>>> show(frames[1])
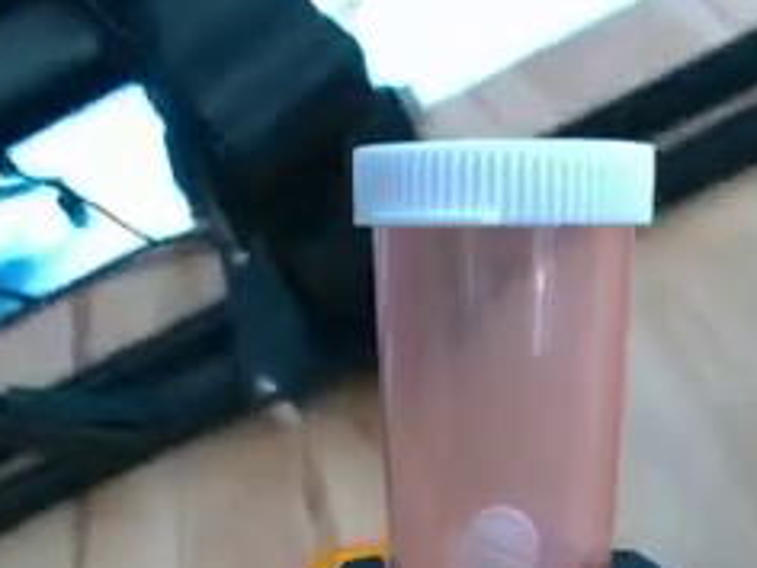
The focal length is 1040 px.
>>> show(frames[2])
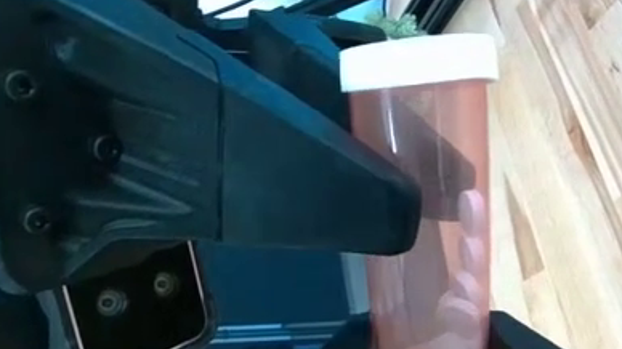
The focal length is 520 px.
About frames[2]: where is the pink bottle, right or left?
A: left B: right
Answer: B
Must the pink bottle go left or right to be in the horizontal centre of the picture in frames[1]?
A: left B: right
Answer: A
